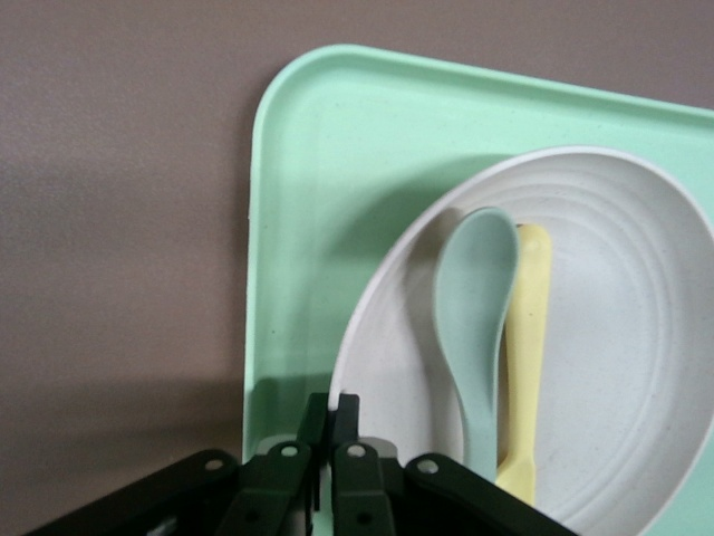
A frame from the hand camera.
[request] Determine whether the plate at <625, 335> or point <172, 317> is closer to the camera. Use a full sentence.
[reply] The nearer to the camera, of the plate at <625, 335> and point <172, 317>, is point <172, 317>.
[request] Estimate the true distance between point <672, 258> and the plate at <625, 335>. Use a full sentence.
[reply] Measured point to point, point <672, 258> and the plate at <625, 335> are 4.3 centimeters apart.
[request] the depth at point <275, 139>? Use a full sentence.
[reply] The camera sees point <275, 139> at a depth of 14.9 centimeters.
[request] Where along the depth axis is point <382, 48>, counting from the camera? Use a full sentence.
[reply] The range from the camera to point <382, 48> is 16.2 centimeters.
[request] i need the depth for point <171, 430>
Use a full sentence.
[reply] From the lens, point <171, 430> is about 16.4 centimeters away.
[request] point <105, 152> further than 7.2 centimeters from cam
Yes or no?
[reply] Yes
